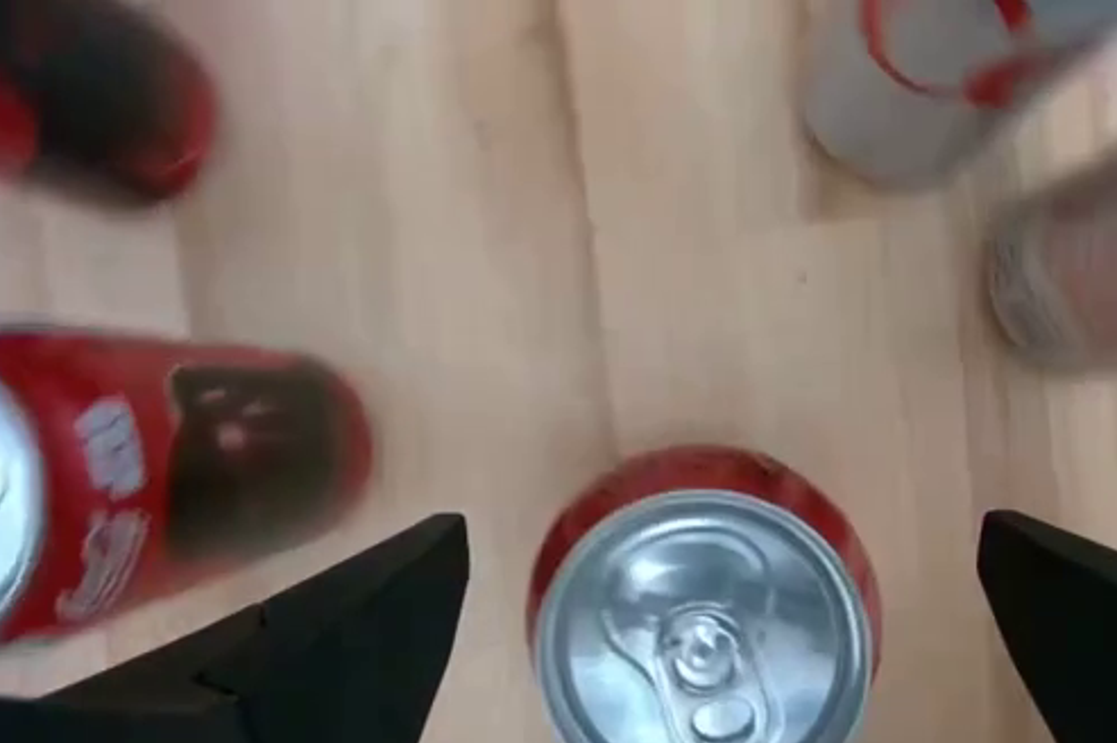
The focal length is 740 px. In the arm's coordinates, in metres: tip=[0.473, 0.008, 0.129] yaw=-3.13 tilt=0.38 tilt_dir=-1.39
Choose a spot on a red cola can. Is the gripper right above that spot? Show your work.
Red cola can: pixel (157, 456)
Spot straight below the gripper: (731, 530)
Error right in the image ≈ -0.111 m
Error up in the image ≈ 0.009 m
Image right, in the arm's axes = (cos(yaw), sin(yaw)) = (cos(-3.13), sin(-3.13)) = (-1.000, -0.012)
Image up, in the arm's axes = (-sin(yaw), cos(yaw)) = (0.012, -1.000)
Move = error right × image right + error up × image up = -0.111 × (-1.000, -0.012) + 0.009 × (0.012, -1.000) = (0.111, -0.008) m
Goal = tip + move = (0.473, 0.008) + (0.111, -0.008) = (0.584, 0.000) m
Length of the move = √(0.111² + (-0.008)²) = 0.111 m
Lined up (within 0.02 m)? 0.111 ≥ 0.02, so no
